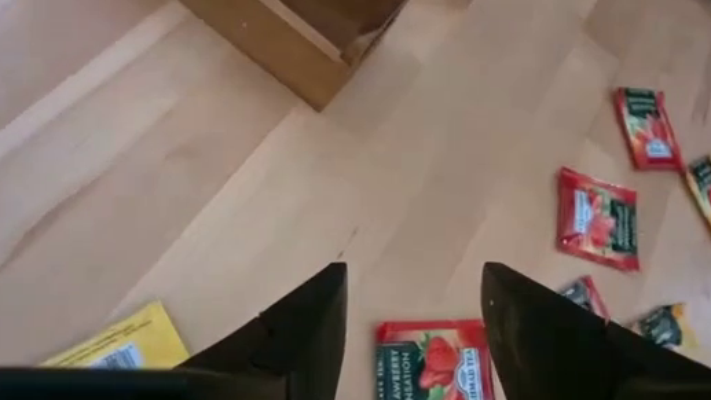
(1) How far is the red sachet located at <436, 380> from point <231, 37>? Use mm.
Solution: 229 millimeters
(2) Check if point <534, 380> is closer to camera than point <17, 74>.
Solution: yes
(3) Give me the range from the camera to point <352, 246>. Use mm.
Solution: Close to 257 millimeters.
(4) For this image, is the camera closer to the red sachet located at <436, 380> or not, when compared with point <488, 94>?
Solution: yes
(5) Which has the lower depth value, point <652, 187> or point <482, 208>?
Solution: Point <482, 208> is closer to the camera.
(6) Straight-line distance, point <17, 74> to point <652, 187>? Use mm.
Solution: roughly 444 millimeters
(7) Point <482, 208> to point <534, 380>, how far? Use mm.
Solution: Close to 227 millimeters.
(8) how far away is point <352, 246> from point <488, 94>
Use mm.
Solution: 163 millimeters or so.
